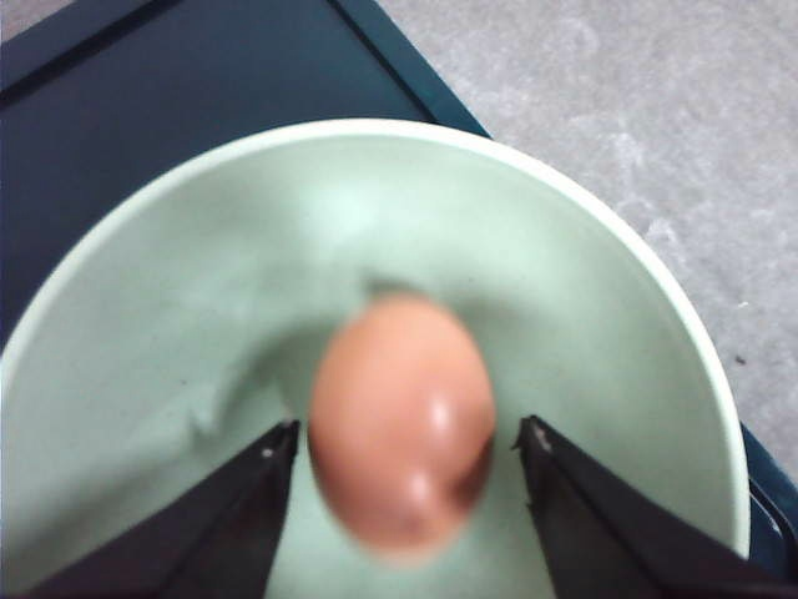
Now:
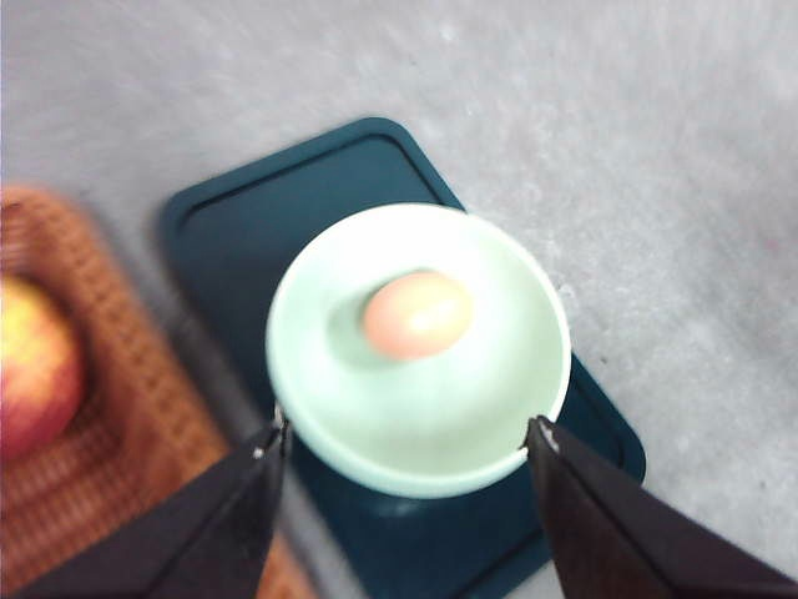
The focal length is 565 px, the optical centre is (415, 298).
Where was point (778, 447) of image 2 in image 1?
out of view
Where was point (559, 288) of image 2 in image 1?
[646, 231]
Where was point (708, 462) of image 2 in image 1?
out of view
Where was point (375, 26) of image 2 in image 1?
out of view
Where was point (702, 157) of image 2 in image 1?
out of view
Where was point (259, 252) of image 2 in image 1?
[34, 245]
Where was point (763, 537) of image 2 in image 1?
out of view
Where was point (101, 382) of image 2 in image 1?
out of view
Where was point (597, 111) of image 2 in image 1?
out of view
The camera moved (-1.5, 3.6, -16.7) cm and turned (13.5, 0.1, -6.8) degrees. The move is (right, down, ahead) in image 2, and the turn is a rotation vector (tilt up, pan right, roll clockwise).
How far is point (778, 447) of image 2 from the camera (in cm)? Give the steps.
Match in image 1: out of view, so can't triangulate
Depth ≈ 33.2 cm
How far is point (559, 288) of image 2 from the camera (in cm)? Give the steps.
Match in image 1: (646, 231)
Lens distortion: small
Corrected for the turn = (646, 231) rotated by (-13.5, -0.1, 6.8) degrees = (645, 392)
Shift in y = 392 - 288 = 104 px
Pixels from centre = 392 - 298 = 94 px
Depth = (focal length × move down - pixels from centre × move ahead) / shift = (565 × 3.6 - 94 × (-16.7)) / 104 = (2034 - (-1569.8)) / 104 = 3603.8 / 104 = 34.7 cm
